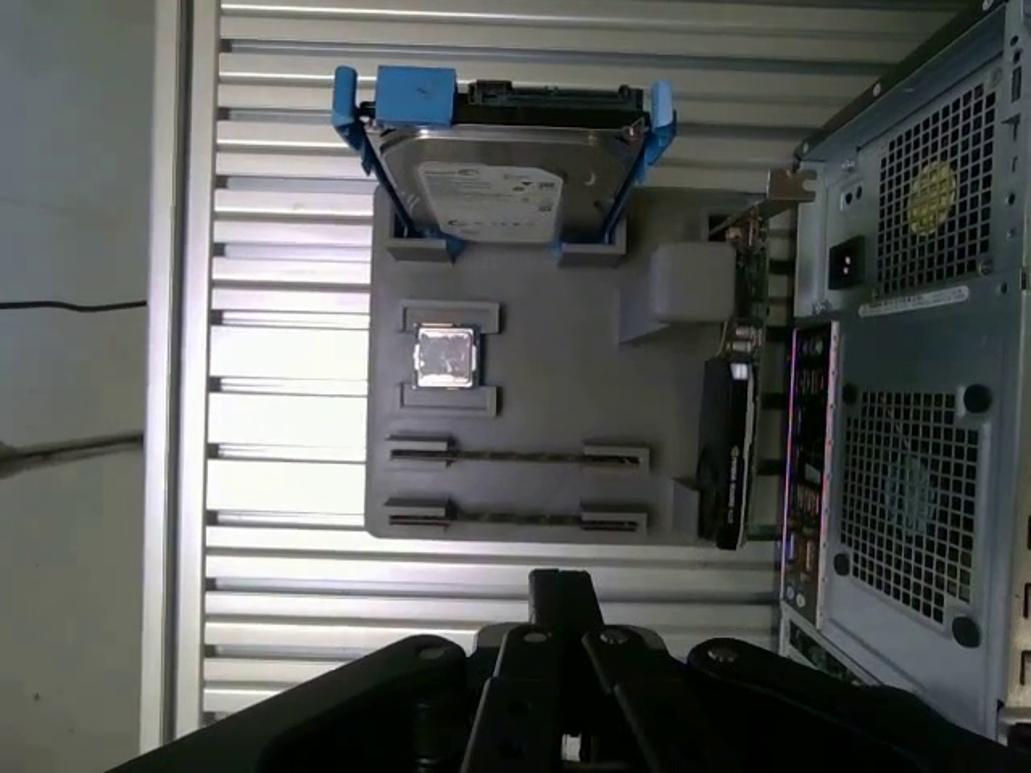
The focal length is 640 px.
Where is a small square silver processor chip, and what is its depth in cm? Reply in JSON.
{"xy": [445, 350], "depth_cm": 35.3}
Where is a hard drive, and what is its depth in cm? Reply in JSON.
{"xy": [495, 161], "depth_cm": 24.1}
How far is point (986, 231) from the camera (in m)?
0.240
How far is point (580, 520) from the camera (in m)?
0.357
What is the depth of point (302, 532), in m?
0.373
